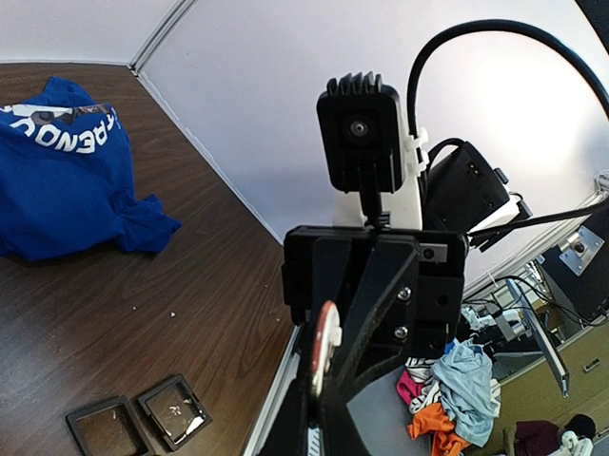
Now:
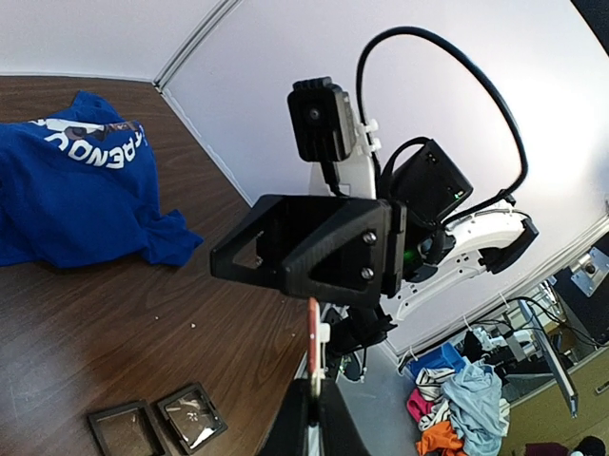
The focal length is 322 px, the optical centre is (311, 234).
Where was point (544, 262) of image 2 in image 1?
[533, 241]
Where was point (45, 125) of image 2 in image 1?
[11, 112]
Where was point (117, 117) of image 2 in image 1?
[89, 101]
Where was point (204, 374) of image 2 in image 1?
[185, 365]
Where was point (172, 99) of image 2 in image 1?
[149, 82]
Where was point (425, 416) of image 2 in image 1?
[416, 398]
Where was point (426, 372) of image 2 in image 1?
hidden
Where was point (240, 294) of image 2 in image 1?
[221, 279]
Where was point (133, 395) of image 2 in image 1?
[112, 391]
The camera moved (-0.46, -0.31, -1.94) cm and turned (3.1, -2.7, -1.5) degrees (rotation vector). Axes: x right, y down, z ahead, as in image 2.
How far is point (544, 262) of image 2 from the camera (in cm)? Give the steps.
Same point in image 1: (533, 241)
Lens distortion: too large to triangulate
Depth ≈ 66.7 cm
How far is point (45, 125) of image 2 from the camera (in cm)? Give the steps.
Same point in image 1: (11, 112)
Lens distortion: too large to triangulate
Depth ≈ 24.5 cm
